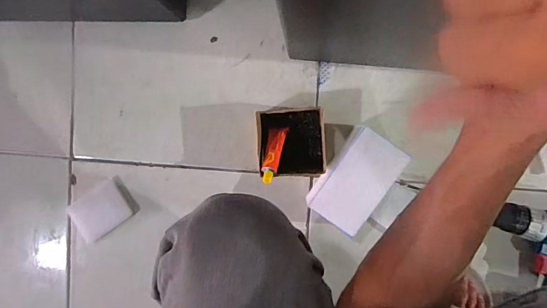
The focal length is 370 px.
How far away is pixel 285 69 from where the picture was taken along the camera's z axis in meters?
0.57

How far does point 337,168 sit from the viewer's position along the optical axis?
509 mm

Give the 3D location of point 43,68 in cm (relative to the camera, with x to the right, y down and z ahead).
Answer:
(-35.1, -13.0, 56.6)

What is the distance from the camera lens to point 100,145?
594mm

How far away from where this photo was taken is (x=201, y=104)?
0.58m

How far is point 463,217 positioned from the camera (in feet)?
0.76

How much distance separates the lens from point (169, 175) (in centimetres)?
59.3

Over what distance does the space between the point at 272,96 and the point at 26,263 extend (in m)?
0.52

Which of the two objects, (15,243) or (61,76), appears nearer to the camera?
(61,76)

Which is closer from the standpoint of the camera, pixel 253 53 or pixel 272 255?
pixel 272 255

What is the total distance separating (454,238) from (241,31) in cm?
44.0

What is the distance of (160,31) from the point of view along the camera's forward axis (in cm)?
57.0

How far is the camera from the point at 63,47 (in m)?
0.57

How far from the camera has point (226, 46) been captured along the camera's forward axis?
0.57 meters

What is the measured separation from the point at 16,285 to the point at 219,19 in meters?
0.59

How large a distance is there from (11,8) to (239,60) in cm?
32.2

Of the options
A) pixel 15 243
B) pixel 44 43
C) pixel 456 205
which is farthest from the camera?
pixel 15 243

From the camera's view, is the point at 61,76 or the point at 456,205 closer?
the point at 456,205

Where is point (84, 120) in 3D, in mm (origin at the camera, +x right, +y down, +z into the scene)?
(-303, -53, 595)

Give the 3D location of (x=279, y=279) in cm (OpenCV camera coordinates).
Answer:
(0.4, 8.1, 24.1)

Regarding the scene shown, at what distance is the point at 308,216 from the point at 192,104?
0.25 m

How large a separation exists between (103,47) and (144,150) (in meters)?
0.17

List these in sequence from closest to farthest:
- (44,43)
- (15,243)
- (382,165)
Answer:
(382,165), (44,43), (15,243)
